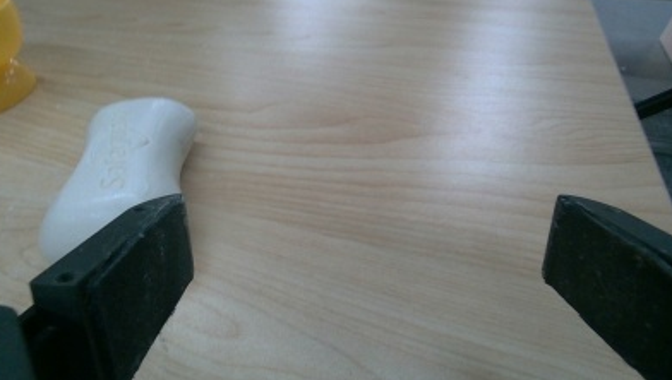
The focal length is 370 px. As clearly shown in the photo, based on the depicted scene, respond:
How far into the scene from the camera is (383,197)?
0.165 meters

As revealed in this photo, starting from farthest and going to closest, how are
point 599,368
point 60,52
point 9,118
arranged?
point 60,52 > point 9,118 > point 599,368

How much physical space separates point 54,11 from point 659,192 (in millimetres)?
501

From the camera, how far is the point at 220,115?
0.218m

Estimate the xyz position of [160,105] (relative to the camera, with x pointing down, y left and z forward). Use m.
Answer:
(-0.040, 0.083, 0.175)

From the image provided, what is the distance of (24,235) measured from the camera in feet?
0.526

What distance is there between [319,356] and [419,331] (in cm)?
3.3

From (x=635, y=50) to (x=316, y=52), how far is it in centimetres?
133.0

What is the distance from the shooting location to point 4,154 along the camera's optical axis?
0.202m

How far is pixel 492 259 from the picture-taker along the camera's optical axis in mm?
140

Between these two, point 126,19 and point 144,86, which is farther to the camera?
point 126,19

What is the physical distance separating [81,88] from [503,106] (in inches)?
10.69

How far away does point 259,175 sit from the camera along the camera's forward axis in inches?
7.07

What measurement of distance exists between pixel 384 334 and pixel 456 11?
290mm

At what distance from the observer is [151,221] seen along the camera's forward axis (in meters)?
0.075

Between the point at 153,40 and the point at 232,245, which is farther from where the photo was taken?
the point at 153,40

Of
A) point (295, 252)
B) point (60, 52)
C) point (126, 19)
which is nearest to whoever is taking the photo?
point (295, 252)

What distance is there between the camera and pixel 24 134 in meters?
0.215

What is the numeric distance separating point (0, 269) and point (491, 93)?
0.253 metres

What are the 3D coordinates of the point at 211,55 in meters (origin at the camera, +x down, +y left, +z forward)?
(-0.100, 0.092, 0.275)

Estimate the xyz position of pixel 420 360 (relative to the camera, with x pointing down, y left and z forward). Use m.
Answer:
(0.053, -0.026, 0.116)

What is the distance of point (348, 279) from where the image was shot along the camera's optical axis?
13.7 centimetres
